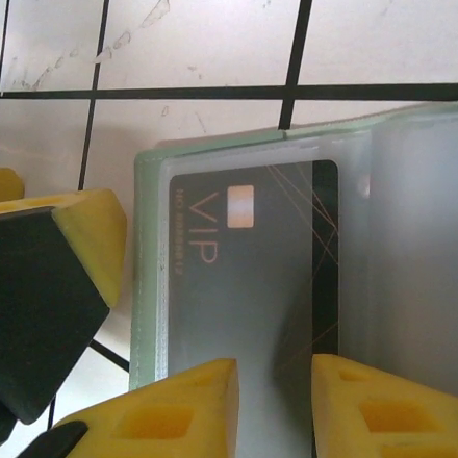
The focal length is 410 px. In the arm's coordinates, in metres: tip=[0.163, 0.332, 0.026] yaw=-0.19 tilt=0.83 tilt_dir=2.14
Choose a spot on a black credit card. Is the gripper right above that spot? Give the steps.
Black credit card: pixel (246, 274)
Going straight down, the gripper lands at: (305, 367)
Offset right in the picture ≈ -0.017 m
Offset up in the picture ≈ 0.023 m
Picture right, in the arm's axes = (cos(yaw), sin(yaw)) = (cos(-0.19), sin(-0.19)) = (0.982, -0.189)
Picture up, in the arm's axes = (-sin(yaw), cos(yaw)) = (0.189, 0.982)
Move = offset right × picture right + offset up × picture up = -0.017 × (0.982, -0.189) + 0.023 × (0.189, 0.982) = (-0.012, 0.026) m
New position = tip + move = (0.163, 0.332) + (-0.012, 0.026) = (0.151, 0.358) m
Length of the move = √((-0.012)² + 0.026²) = 0.029 m
Lined up (within 0.02 m)? 0.029 ≥ 0.02, so no
